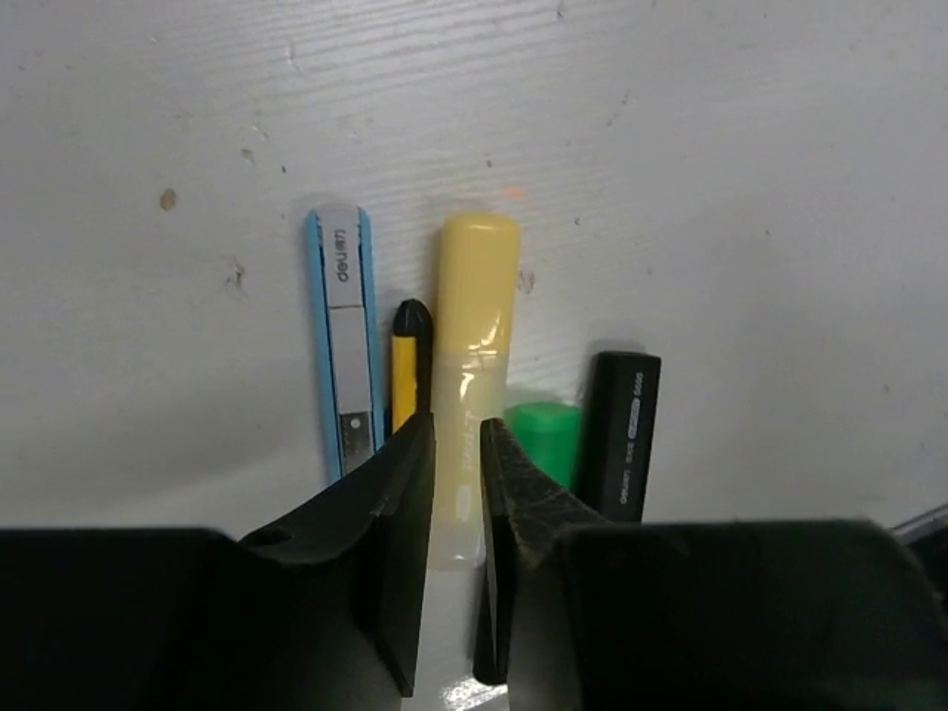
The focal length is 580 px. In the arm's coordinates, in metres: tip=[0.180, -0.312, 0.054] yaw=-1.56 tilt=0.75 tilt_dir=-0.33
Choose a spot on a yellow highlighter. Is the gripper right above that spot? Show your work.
Yellow highlighter: at (479, 243)
Where the gripper would land: (425, 394)
Offset right in the picture ~ 0.015 m
Offset up in the picture ~ 0.047 m
Picture right, in the arm's axes = (cos(yaw), sin(yaw)) = (cos(-1.56), sin(-1.56)) = (0.011, -1.000)
Picture up, in the arm's axes = (-sin(yaw), cos(yaw)) = (1.000, 0.011)
Move = offset right * picture right + offset up * picture up = 0.015 * (0.011, -1.000) + 0.047 * (1.000, 0.011) = (0.047, -0.014) m
New position = tip + move = (0.180, -0.312) + (0.047, -0.014) = (0.227, -0.326) m
Distance to move = sqrt(0.047**2 + (-0.014)**2) = 0.049 m
Lined up (within 0.02 m)? 0.049 >= 0.02, so no
